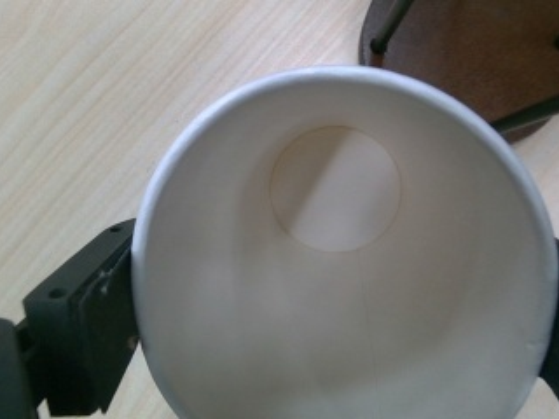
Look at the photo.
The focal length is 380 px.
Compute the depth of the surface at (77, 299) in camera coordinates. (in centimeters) around 6.0 cm
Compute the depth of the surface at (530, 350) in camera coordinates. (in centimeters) around 6.9 cm
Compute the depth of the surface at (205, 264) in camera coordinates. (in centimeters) around 9.5 cm
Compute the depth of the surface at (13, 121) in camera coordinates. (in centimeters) around 20.0 cm
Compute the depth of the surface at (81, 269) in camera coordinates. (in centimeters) around 6.7 cm
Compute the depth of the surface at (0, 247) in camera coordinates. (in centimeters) around 19.8 cm
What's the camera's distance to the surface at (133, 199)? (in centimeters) around 19.8 cm
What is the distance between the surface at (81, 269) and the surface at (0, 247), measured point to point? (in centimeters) around 17.3 cm
